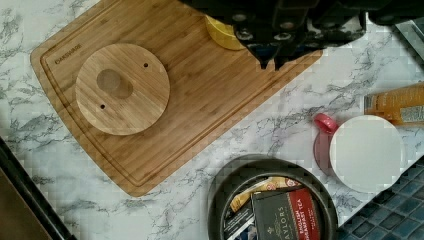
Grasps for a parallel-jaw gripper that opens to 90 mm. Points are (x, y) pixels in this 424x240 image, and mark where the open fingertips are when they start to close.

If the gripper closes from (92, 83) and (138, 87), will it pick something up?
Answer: Yes

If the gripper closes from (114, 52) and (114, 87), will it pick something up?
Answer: No

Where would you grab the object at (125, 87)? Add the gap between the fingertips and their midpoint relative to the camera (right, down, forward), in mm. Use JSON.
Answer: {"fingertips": [[106, 100], [125, 68]], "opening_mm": 52, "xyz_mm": [-142, -45, 437]}

